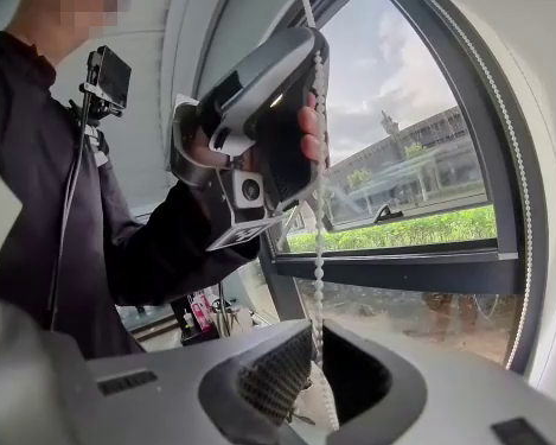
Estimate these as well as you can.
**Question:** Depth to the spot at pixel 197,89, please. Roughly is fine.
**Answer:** Approximately 1.31 m.

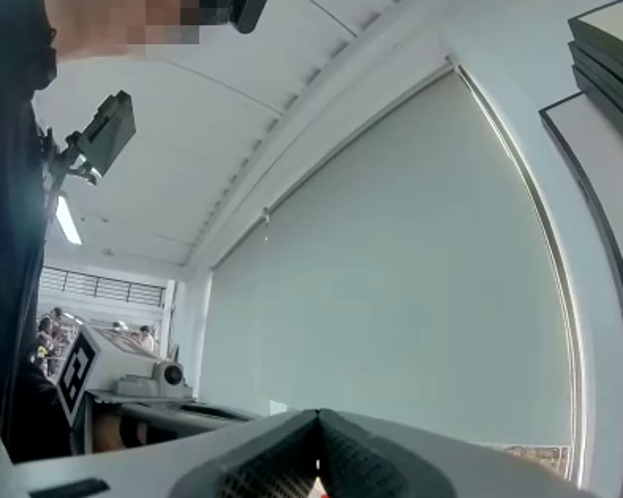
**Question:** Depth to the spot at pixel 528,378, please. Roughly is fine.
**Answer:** Approximately 0.49 m.

